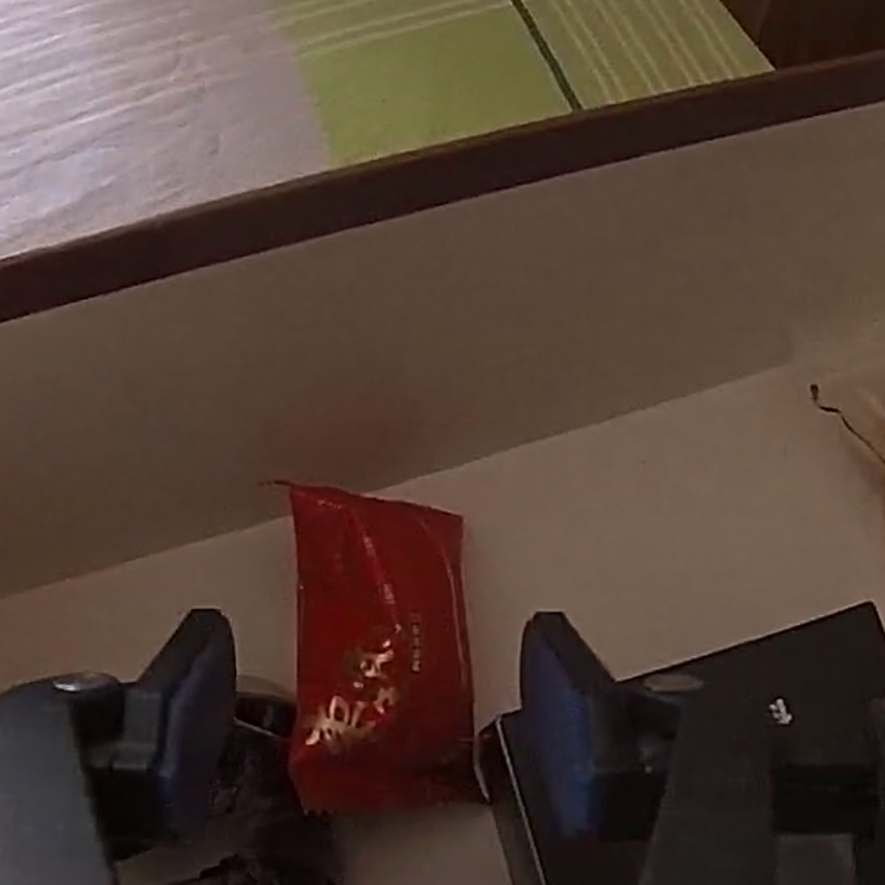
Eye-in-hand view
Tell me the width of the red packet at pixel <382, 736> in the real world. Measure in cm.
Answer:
3.4
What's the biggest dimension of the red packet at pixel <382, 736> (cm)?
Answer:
6.2
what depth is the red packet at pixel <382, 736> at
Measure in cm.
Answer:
19.8
